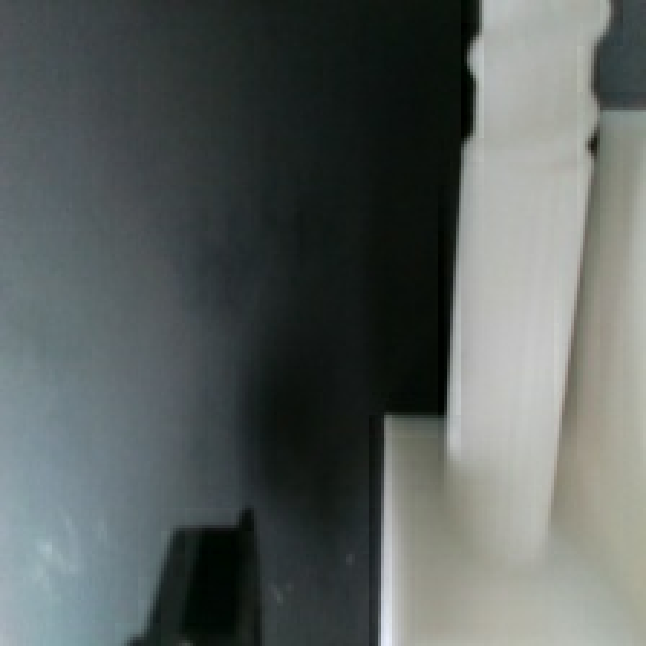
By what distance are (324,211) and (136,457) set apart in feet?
0.150

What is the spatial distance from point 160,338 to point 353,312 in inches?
1.38

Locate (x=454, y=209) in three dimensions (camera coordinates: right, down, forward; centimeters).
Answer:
(2.1, -1.0, 7.5)

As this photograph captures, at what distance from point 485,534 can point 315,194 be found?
4.0cm

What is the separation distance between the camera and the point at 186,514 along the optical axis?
3.57 inches

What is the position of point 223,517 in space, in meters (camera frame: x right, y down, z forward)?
(-0.021, 0.022, 0.091)

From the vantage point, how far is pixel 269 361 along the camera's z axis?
83 millimetres

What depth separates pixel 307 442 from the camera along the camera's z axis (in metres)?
0.086

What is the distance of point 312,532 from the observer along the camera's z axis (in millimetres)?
91

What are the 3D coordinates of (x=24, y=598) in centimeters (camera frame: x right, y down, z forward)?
(-6.5, 3.4, 9.8)

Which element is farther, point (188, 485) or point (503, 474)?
point (188, 485)

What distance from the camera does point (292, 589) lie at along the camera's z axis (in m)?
0.094

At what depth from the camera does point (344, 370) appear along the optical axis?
0.082 meters

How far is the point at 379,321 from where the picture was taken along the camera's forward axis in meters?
0.080

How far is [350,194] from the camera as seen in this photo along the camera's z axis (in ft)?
0.247

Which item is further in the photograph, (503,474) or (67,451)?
(67,451)

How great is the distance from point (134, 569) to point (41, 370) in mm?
29

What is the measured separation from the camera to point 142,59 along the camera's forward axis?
7.2cm

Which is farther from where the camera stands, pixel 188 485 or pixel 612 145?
pixel 188 485

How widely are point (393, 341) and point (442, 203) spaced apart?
16mm
